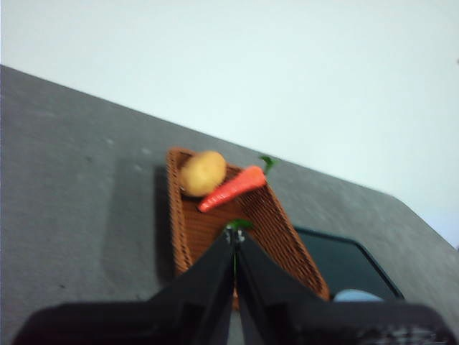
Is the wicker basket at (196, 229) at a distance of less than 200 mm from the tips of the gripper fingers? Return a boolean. False
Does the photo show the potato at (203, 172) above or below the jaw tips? Above
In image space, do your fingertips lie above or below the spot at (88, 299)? Above
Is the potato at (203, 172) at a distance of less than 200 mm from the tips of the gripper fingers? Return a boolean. False
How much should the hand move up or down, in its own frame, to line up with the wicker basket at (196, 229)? Down 166 mm
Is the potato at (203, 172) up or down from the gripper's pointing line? Down
